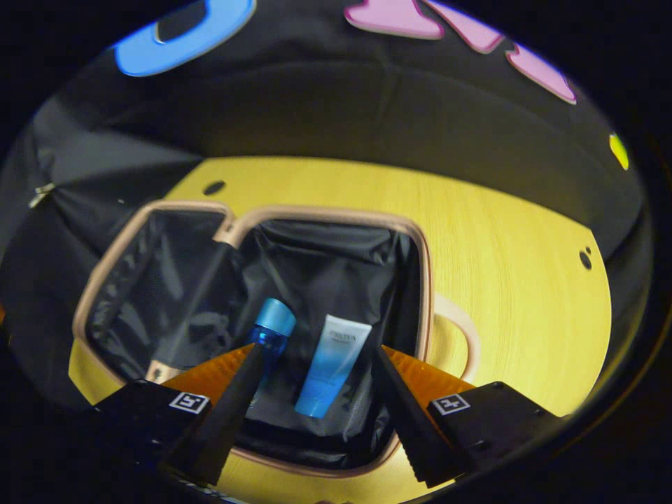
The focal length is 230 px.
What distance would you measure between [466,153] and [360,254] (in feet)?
0.947

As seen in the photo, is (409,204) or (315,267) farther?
(409,204)

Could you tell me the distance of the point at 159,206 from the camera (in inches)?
11.65

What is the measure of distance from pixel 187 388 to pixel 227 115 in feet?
1.525

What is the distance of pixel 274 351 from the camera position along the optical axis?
207 millimetres

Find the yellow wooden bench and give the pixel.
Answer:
[516,231]

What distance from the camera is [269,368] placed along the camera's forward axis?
203mm

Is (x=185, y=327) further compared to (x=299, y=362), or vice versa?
(x=299, y=362)

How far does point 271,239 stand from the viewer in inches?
11.57

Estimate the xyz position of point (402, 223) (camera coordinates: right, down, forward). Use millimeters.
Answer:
(73, -35, 237)

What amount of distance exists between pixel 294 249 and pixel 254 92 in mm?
303

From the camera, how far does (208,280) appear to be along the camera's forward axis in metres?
0.209

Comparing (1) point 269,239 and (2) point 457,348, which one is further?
(1) point 269,239

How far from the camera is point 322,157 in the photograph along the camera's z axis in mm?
440

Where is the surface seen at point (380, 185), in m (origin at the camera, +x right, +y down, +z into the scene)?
(0.084, -0.138, 0.395)

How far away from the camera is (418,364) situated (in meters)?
0.115

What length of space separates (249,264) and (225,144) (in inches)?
13.75

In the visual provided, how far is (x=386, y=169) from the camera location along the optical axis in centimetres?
42.2
